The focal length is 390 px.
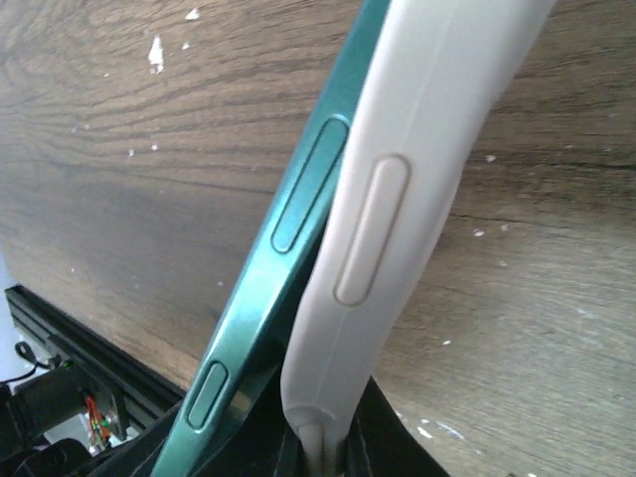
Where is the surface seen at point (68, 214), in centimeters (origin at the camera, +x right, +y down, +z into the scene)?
(-25.1, -2.5, 38.9)

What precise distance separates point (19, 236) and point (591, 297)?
628 millimetres

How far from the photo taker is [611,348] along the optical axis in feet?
0.412

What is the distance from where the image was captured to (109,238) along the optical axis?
342mm

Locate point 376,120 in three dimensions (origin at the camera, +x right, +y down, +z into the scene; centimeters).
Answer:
(0.6, -1.2, 4.0)

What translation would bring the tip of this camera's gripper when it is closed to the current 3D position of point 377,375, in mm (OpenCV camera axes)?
(28, 33, 95)

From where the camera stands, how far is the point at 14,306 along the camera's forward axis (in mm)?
644

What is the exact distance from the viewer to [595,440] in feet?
0.445

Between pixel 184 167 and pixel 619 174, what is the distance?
0.219 meters

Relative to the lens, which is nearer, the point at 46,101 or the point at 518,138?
the point at 518,138

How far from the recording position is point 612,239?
0.387ft

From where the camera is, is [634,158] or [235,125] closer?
[634,158]

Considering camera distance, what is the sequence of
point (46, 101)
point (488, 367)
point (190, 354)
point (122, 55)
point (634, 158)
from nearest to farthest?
1. point (634, 158)
2. point (488, 367)
3. point (122, 55)
4. point (190, 354)
5. point (46, 101)

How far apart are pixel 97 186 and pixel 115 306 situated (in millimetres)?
118

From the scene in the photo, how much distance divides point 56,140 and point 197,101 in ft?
0.736

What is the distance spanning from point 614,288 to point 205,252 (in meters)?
0.214

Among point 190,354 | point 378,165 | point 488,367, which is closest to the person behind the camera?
point 378,165

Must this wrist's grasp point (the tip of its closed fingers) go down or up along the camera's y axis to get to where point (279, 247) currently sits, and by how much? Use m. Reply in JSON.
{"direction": "up", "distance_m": 0.033}

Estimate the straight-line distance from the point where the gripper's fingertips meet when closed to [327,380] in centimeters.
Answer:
4.5

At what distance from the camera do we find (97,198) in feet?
1.100

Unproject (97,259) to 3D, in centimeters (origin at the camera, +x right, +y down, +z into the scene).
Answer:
(-20.9, 2.1, 36.9)

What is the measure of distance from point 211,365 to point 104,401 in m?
0.466

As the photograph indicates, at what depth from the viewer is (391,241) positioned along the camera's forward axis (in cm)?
4.4

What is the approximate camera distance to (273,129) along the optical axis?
0.191m

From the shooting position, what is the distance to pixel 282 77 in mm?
180

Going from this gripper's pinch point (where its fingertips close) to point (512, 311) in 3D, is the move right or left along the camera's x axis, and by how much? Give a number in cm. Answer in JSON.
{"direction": "right", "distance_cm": 7.1}

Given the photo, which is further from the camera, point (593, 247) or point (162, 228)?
point (162, 228)
